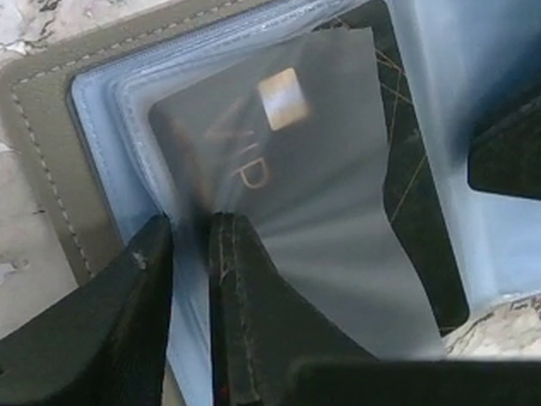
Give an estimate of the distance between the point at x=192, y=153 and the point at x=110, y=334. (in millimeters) They're about 67 mm apart.
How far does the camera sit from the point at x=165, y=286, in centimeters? Approximately 13.3 cm.
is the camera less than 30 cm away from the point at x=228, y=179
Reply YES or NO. YES
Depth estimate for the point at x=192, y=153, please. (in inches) Maybe 5.8 in.
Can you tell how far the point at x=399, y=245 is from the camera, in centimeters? Around 17.2 cm.
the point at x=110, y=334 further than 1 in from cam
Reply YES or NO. YES
